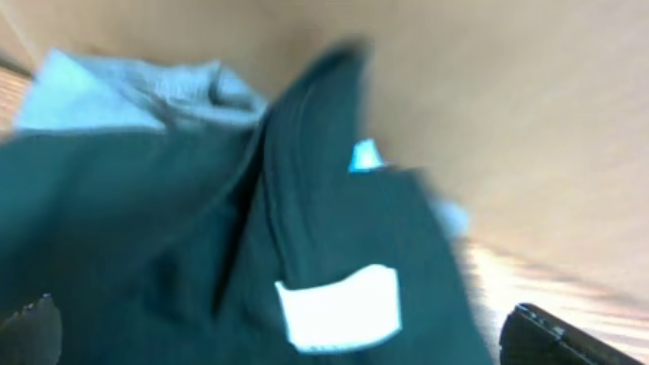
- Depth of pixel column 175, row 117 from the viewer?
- 0.241m.
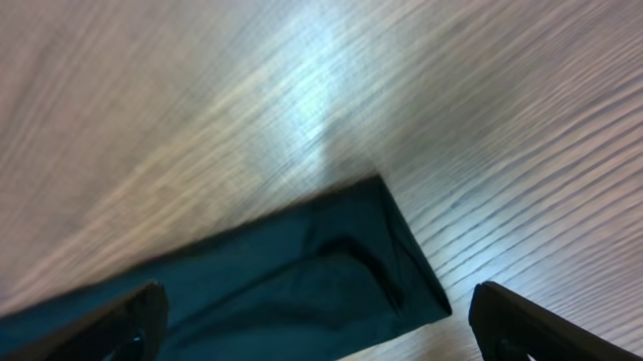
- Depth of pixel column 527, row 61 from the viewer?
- 0.204m.
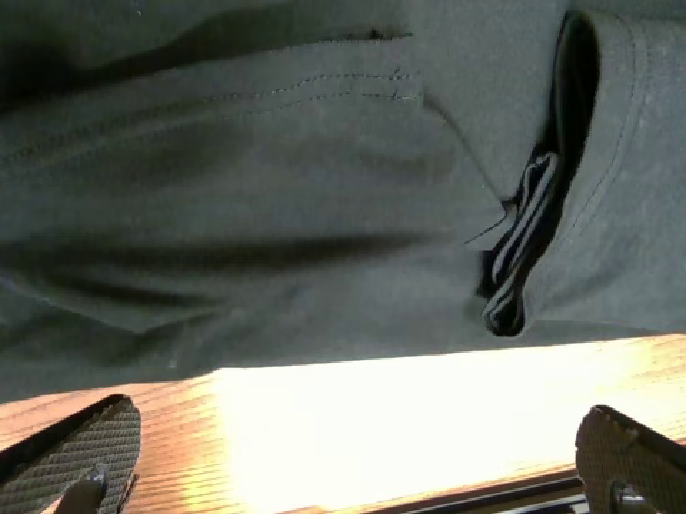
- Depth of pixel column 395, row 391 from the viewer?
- 0.263m.
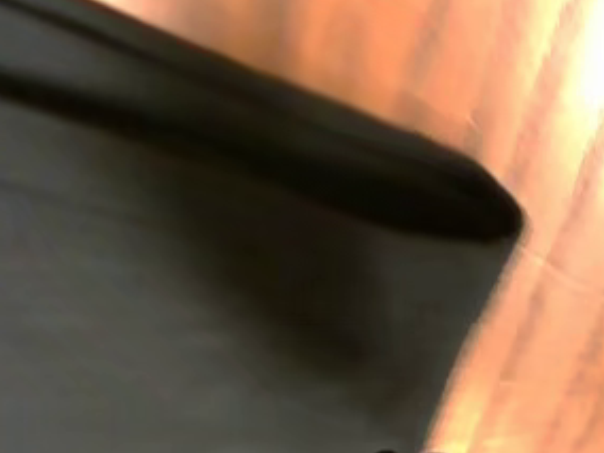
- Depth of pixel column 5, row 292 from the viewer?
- 0.130m.
